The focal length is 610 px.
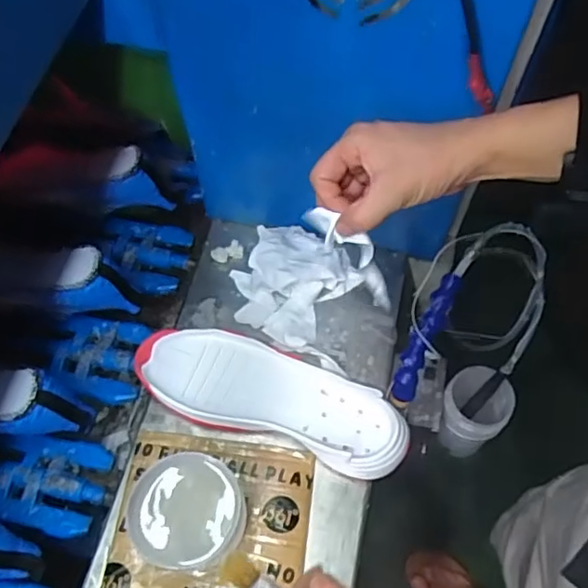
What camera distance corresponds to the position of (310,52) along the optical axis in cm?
50.7

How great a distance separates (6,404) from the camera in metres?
0.589

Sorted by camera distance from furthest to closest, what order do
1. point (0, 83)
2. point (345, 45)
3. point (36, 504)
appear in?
1. point (36, 504)
2. point (0, 83)
3. point (345, 45)

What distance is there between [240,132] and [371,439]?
33.0 centimetres

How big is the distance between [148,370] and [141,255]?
0.208m

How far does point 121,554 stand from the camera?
55.7 cm

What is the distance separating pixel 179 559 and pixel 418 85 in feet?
1.489

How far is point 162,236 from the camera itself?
0.785 m

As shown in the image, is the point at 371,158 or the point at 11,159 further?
the point at 11,159

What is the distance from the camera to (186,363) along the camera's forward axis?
62.8 centimetres

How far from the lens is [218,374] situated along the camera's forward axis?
2.053 feet

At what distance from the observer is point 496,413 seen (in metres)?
0.698

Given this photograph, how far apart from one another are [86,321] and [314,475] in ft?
1.079

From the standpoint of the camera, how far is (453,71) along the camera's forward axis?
51.1cm

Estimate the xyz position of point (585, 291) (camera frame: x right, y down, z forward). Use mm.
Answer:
(701, -6, 1455)

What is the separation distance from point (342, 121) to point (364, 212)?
16.0 cm

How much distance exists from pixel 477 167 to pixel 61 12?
1.216ft

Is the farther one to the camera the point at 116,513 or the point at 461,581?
the point at 461,581

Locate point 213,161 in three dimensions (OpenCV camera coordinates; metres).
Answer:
(-0.087, -0.143, 0.652)

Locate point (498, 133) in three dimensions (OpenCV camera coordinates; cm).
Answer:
(14.4, -11.3, 42.7)

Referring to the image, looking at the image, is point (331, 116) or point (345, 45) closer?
point (345, 45)

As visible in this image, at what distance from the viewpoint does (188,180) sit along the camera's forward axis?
839 millimetres

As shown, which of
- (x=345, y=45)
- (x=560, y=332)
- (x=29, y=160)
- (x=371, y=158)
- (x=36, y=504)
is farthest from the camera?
(x=560, y=332)
